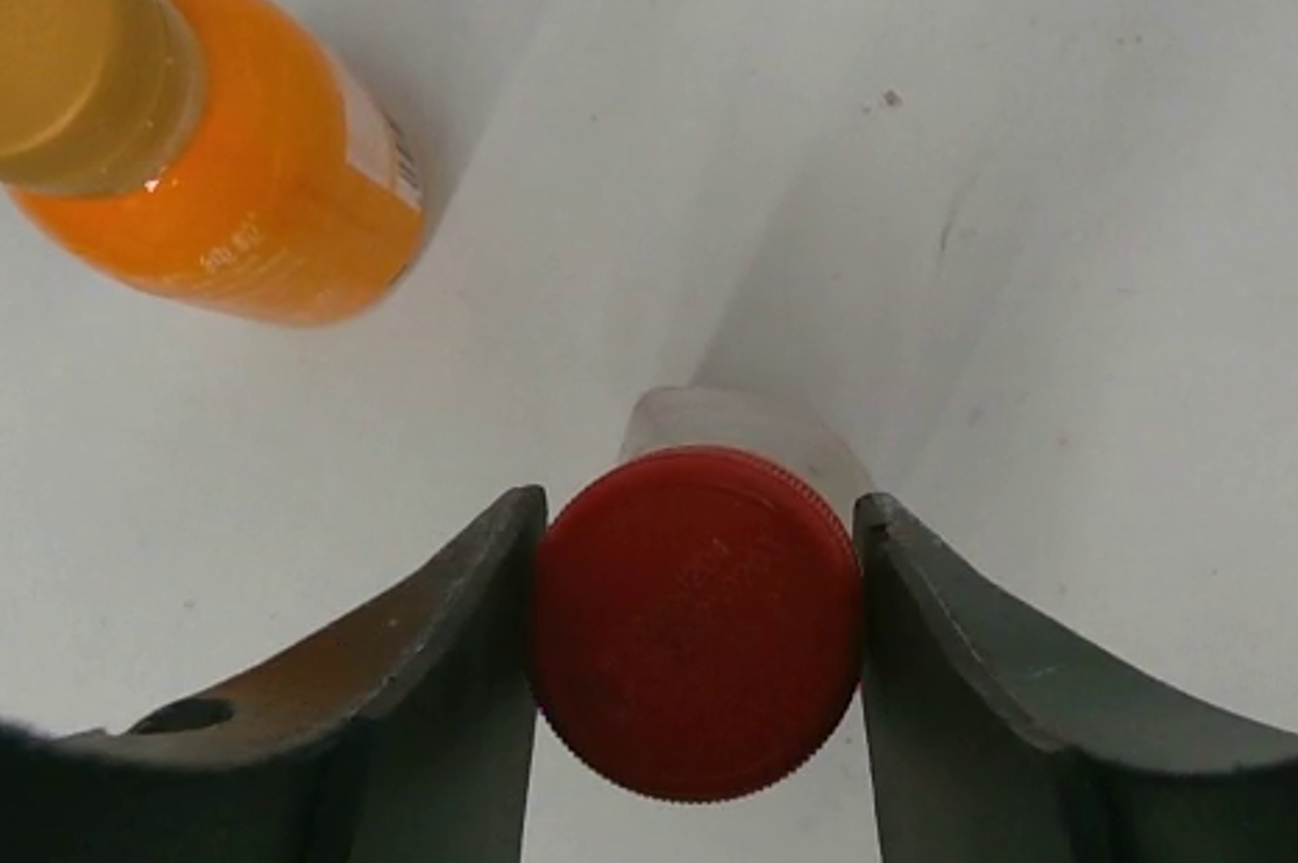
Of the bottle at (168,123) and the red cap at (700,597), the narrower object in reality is the red cap.
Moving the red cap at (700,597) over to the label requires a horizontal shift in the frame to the left.
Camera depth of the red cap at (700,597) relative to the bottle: closer.
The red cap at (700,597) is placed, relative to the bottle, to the right in this shot.
